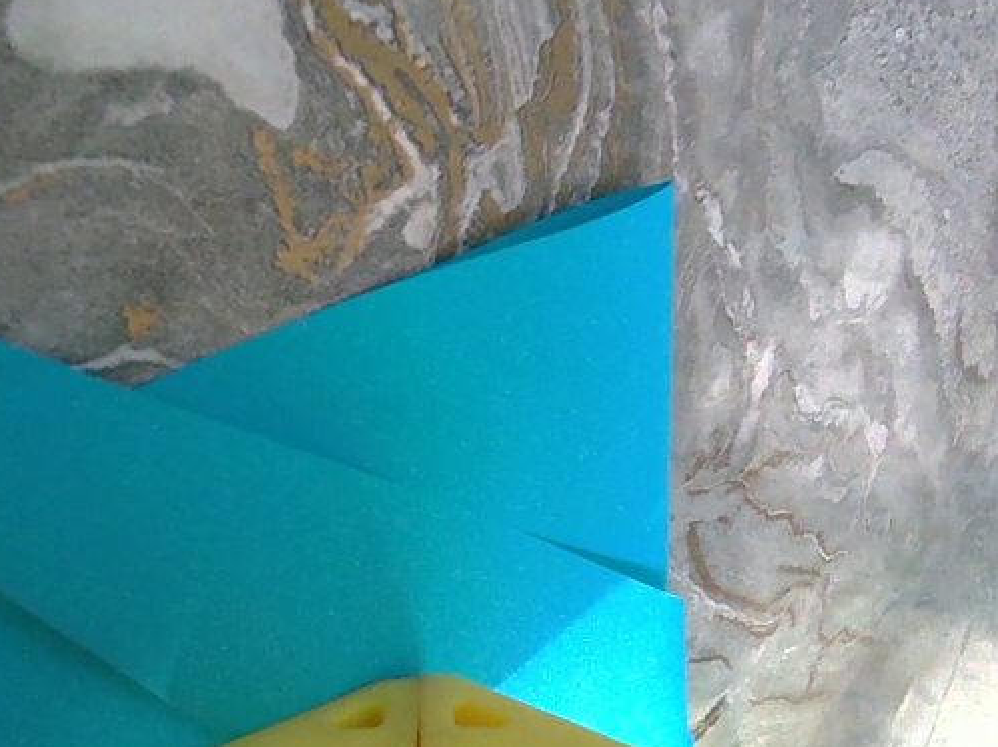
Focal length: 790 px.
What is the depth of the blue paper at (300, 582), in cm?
7.9
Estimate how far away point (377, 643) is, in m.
0.085
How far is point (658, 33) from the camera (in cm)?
8.8
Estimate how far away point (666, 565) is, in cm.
11.4
